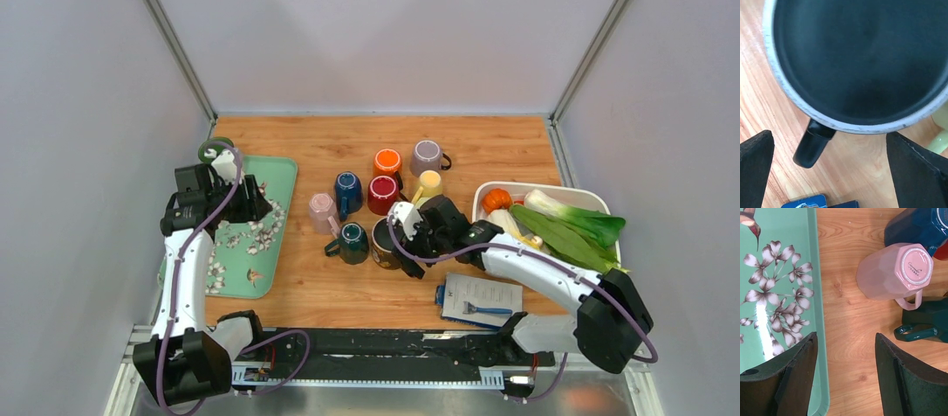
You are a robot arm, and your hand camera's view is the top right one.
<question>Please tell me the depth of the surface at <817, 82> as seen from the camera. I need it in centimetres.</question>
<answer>It's about 11.3 centimeters away.</answer>
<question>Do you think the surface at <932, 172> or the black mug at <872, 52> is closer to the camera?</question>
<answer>The surface at <932, 172> is closer to the camera.</answer>
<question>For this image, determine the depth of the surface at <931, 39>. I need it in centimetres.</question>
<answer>10.9 centimeters or so.</answer>
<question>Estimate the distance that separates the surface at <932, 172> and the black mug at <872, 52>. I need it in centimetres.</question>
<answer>They're about 6.0 centimeters apart.</answer>
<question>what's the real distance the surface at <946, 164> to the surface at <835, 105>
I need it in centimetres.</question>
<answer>Somewhere around 5.6 centimeters.</answer>
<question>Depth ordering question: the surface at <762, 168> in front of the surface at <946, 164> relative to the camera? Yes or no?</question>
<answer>No</answer>
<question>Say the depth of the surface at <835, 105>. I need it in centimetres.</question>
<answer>The camera is 11.4 centimeters from the surface at <835, 105>.</answer>
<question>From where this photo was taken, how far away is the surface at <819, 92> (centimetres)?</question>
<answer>11.3 centimeters from the camera.</answer>
